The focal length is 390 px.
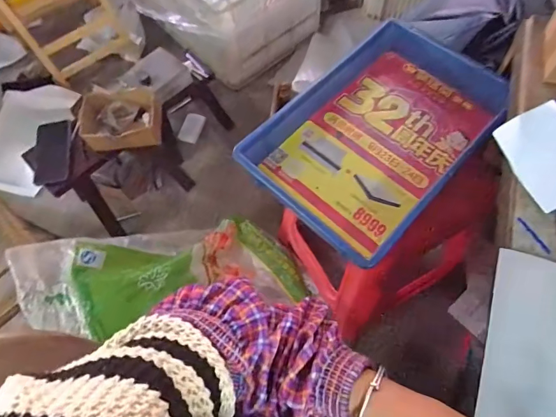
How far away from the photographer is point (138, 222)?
116.6 cm

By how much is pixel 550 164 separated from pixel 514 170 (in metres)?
0.042

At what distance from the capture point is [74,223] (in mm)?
1121

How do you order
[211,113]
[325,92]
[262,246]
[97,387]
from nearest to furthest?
[97,387] < [325,92] < [262,246] < [211,113]

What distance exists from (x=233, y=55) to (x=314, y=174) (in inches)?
27.51

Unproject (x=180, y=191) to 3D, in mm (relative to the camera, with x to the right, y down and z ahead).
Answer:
(-291, -52, 1196)

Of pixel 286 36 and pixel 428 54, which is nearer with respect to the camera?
pixel 428 54

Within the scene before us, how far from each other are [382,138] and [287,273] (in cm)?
46.5

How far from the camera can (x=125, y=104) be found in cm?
92.7

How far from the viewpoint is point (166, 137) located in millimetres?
1155

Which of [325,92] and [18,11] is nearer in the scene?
[325,92]

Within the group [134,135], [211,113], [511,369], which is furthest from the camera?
[211,113]

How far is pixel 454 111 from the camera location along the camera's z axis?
700 mm

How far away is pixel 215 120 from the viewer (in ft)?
4.219

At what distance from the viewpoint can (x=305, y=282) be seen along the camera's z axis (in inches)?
39.77

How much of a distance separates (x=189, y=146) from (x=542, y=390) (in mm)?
1028

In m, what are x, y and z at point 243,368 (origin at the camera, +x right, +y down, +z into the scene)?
(-0.025, 0.117, 0.293)

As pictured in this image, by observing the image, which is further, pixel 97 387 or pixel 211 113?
pixel 211 113

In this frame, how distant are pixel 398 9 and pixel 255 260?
29.64 inches

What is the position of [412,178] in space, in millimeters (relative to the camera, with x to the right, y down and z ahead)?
(230, -51, 661)

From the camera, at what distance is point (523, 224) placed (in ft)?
1.499

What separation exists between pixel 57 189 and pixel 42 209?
265 mm

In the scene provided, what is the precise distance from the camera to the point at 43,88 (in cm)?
121.8
